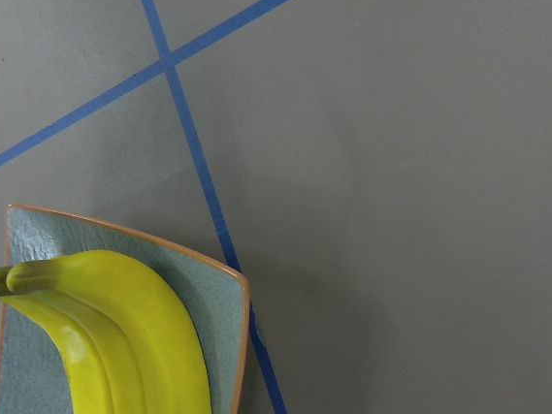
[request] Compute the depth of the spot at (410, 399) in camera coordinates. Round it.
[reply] 30 centimeters.
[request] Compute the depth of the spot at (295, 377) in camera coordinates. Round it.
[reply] 33 centimeters.
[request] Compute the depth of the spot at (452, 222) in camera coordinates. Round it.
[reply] 28 centimeters.
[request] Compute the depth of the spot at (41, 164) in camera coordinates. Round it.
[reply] 41 centimeters.
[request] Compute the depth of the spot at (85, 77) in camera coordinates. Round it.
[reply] 38 centimeters.
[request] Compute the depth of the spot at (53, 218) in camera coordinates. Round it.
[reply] 33 centimeters.
